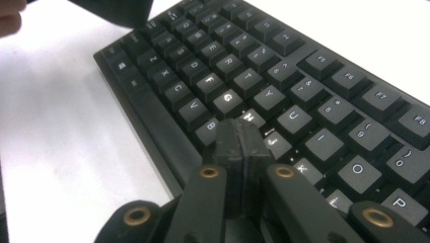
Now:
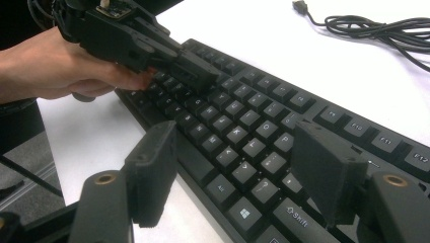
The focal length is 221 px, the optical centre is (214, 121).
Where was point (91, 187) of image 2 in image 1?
on the gripper
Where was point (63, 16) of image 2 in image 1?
out of view
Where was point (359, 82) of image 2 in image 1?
out of view
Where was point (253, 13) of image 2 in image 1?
out of view
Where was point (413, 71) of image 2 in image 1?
out of view
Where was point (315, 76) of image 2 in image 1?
[415, 70]
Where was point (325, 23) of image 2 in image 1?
out of view
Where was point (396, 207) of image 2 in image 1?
on the gripper
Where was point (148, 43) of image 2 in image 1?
out of view
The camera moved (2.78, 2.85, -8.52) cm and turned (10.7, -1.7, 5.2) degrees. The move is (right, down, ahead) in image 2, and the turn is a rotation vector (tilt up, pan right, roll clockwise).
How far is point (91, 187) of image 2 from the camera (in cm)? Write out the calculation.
Same point in image 1: it moves with the camera, so can't triangulate
Depth by eye ≈ 6.2 cm
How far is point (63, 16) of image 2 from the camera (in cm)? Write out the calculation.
Same point in image 1: out of view, so can't triangulate
Depth by eye ≈ 16.9 cm
